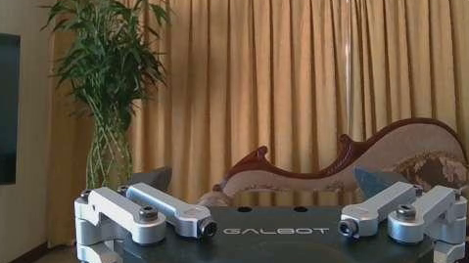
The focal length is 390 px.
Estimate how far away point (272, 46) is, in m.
3.280
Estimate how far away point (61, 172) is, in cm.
322.7
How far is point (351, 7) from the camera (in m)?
3.247
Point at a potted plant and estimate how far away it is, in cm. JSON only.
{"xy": [111, 66], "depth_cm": 248.9}
